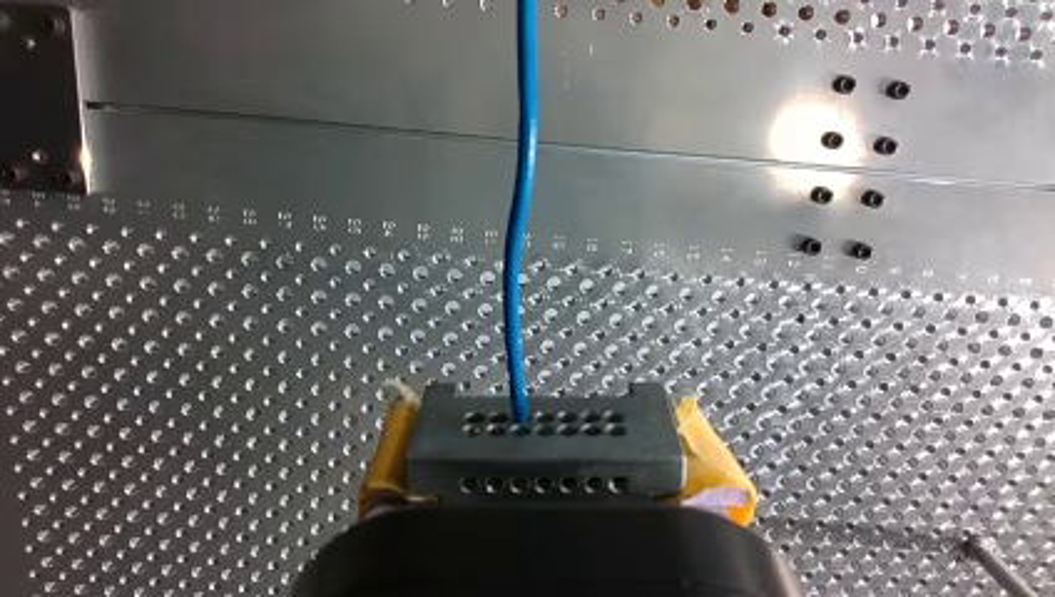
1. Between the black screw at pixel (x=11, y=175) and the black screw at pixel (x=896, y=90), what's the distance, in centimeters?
Somewhere around 49.1 centimeters.
